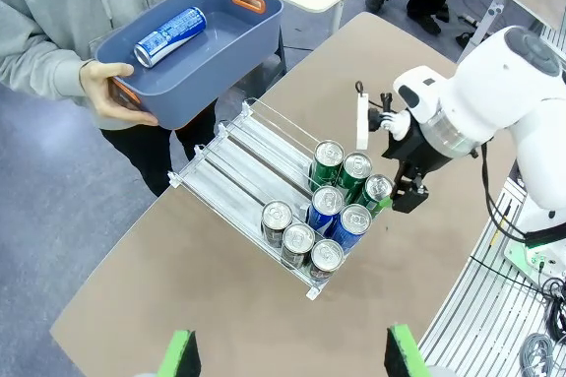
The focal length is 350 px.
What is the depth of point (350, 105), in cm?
79.9
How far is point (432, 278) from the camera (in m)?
0.68
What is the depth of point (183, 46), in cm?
57.1
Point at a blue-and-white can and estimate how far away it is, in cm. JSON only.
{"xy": [187, 25], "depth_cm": 53.1}
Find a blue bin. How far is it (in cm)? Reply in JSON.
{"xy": [178, 88], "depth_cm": 46.4}
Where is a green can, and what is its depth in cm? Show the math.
Position in the image: (325, 167)
Edges: (312, 162), (339, 170)
Apparent size = sqrt((339 - 312)^2 + (170 - 162)^2) = 28 px
Real size ≈ 4.8 cm
Depth = focal length * real size / apparent size = 350 * 4.8 / 28 = 60.0 cm
